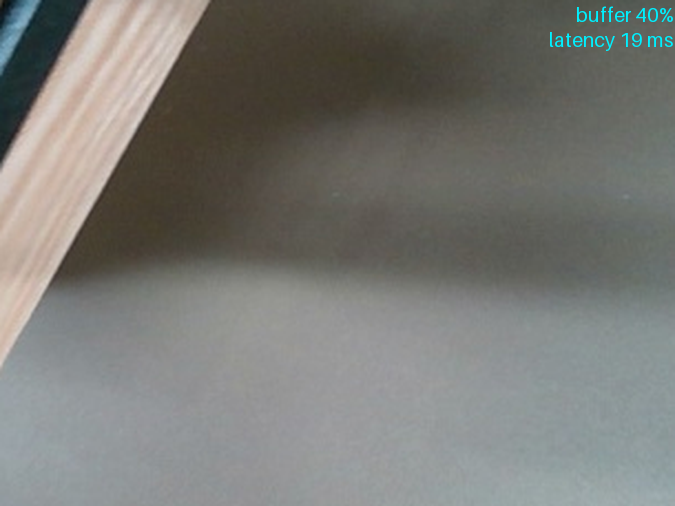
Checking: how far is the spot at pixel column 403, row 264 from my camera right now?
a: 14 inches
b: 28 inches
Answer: a
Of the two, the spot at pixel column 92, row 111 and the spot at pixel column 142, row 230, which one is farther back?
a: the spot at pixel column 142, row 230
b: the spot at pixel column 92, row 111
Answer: a
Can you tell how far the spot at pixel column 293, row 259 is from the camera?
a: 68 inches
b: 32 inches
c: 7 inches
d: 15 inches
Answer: d
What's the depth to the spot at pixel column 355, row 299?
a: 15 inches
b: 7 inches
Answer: a
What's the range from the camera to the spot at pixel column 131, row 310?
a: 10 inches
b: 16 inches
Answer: b
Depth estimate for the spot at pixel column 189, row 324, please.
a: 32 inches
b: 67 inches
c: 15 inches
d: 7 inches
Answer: c
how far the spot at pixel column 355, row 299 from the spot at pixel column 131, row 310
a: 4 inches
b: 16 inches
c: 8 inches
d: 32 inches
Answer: a
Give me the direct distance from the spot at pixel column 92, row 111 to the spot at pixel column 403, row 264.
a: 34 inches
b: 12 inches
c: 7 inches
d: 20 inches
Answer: c
